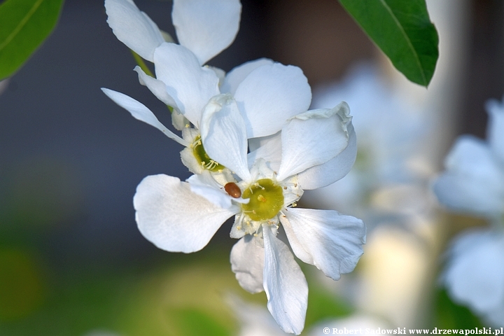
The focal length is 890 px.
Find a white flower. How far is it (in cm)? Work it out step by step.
Location: (262, 205)
Edge pixels: (140, 184), (362, 224)
Size in the image = √((362 − 140)² + (224 − 184)²) = 226 px
Actual size ≈ 3.7 cm
Depth = focal length × actual size ÷ size in the image = 890 × 3.7 ÷ 226 = 14.6 cm
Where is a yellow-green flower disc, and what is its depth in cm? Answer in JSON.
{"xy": [263, 200], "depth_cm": 15.4}
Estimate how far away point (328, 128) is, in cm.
14.5
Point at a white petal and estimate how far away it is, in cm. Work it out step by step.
Location: (176, 215)
Edge pixels: (135, 194), (213, 234)
Size in the image = √((213 − 135)² + (234 − 194)²) = 88 px
Actual size ≈ 1.4 cm
Depth = focal length × actual size ÷ size in the image = 890 × 1.4 ÷ 88 = 14.2 cm
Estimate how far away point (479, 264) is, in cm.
22.8
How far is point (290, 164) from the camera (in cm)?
15.1
